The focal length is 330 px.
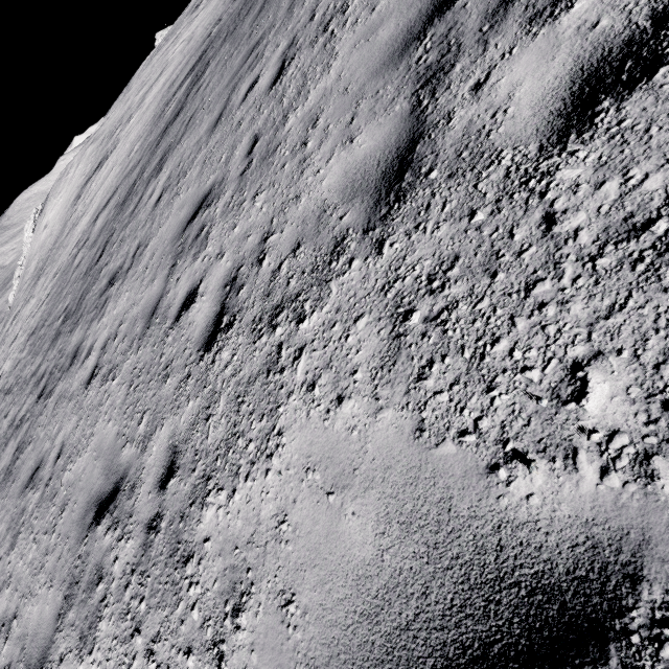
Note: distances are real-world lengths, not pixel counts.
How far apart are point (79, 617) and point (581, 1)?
6.03 metres

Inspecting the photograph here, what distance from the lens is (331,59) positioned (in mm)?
3824

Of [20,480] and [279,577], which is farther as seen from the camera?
[20,480]

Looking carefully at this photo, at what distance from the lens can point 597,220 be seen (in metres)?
1.41

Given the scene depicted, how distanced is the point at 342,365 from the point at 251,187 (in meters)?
3.01

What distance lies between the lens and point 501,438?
1369mm

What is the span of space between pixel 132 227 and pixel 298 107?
254 inches

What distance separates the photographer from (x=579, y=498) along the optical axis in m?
1.15

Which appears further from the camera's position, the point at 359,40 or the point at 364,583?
the point at 359,40

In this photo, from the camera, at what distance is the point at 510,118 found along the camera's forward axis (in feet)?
6.11

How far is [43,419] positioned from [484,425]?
9.30 metres

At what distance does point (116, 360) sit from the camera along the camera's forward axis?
211 inches

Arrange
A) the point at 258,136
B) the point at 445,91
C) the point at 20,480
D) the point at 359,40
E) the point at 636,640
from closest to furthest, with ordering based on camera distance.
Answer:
the point at 636,640
the point at 445,91
the point at 359,40
the point at 258,136
the point at 20,480

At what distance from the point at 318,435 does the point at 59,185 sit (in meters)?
39.5

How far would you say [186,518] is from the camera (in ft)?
8.50

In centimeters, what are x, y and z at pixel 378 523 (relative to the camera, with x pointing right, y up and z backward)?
(21, -89, -159)

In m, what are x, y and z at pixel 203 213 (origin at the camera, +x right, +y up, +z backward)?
(-1.96, 1.80, -5.00)

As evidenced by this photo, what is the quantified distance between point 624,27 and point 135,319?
6.14 m

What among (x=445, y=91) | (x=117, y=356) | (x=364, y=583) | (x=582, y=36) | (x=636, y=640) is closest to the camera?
(x=636, y=640)

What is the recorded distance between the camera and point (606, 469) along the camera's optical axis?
44.6 inches

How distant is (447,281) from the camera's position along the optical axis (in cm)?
178

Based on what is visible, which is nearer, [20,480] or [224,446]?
[224,446]

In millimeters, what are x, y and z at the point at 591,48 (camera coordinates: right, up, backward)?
(1293, 1441, -1686)
